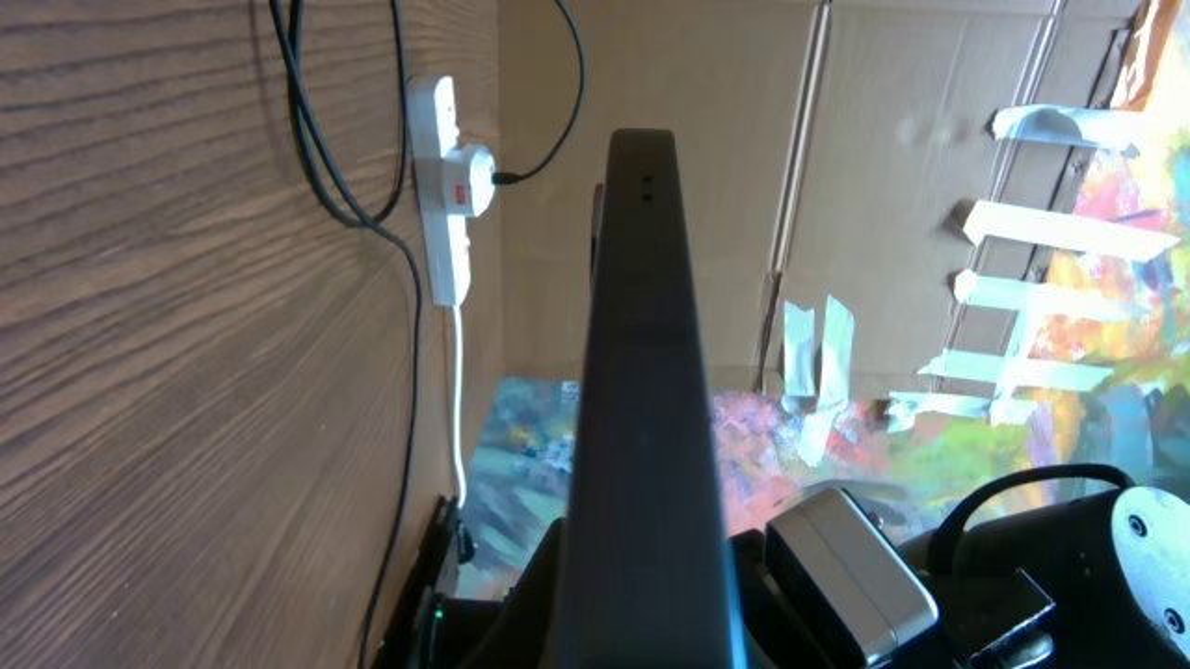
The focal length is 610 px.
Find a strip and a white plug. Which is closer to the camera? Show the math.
Strip: pixel (969, 365), depth ≈ 107.5 cm
White plug: pixel (452, 168), depth ≈ 49.2 cm
Comparison: 49.2 < 107.5
Answer: white plug
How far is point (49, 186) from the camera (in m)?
0.173
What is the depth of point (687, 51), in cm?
84.1
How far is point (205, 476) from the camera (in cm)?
25.1
